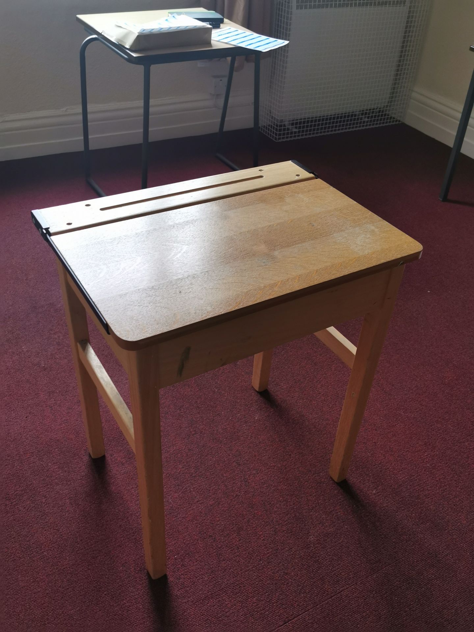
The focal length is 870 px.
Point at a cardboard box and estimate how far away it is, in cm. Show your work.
Location: (157, 35)
Edges: (103, 34), (212, 34)
Apparent span = 212 - 103 = 109 px
Actual span: about 31.2 cm
Depth = focal length * actual span / apparent span = 870 * 31.2 / 109 = 249.0 cm
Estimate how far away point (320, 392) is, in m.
2.202
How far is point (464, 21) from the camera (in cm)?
357.4
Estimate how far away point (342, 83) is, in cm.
369.0
